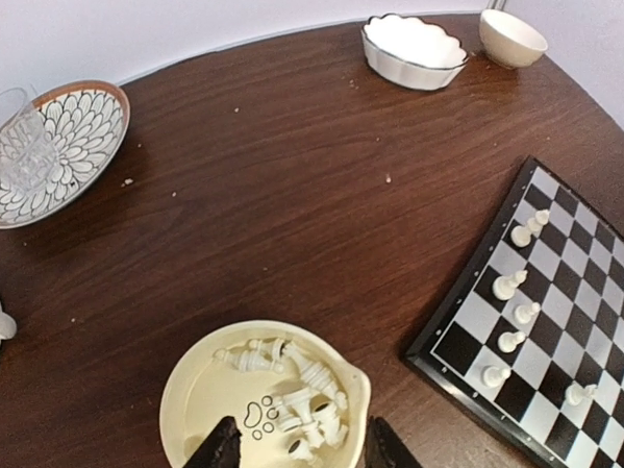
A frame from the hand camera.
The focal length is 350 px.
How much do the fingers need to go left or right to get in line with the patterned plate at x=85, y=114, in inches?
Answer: 10.1 to the left
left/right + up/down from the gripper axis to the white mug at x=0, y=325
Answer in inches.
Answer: 9.3 to the left; 1.9 down
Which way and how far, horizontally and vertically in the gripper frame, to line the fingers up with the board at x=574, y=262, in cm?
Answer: 26.5 to the right; 3.4 down
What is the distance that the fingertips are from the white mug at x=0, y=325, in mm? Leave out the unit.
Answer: 260
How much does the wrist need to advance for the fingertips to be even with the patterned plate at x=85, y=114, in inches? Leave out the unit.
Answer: 12.2
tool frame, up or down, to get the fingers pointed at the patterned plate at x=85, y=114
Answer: up
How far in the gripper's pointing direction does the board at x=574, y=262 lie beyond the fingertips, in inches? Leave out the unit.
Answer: 7.2
